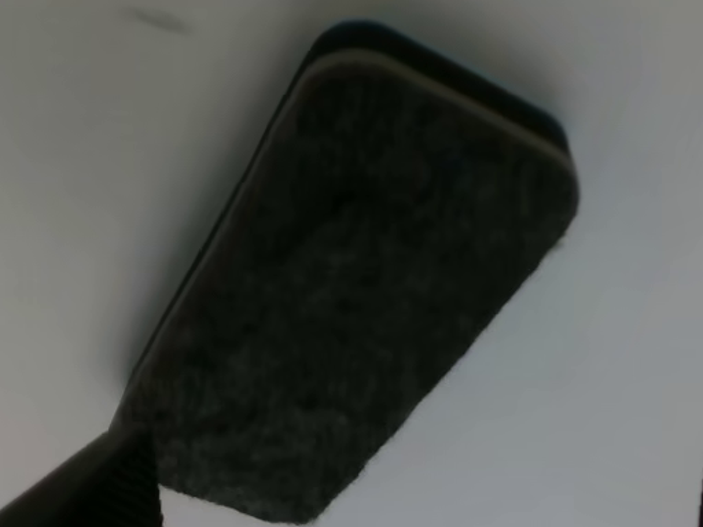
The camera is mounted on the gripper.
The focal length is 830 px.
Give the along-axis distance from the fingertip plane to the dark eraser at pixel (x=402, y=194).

Moving straight along its axis, the tool tip reaches the level of the dark eraser at pixel (x=402, y=194) after 34 mm.

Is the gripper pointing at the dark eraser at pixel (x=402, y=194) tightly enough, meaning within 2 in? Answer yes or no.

yes

